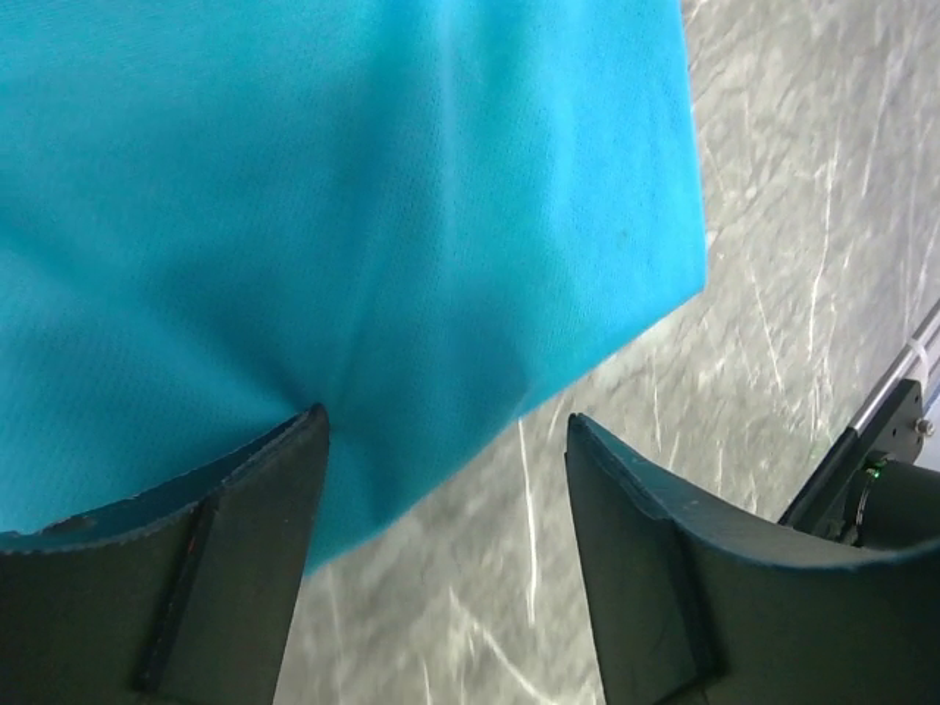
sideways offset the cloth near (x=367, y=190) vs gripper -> 1.9 centimetres to the left
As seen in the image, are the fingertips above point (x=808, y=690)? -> yes
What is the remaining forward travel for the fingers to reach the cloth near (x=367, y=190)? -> 3.9 centimetres
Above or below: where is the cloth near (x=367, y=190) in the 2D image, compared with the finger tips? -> above
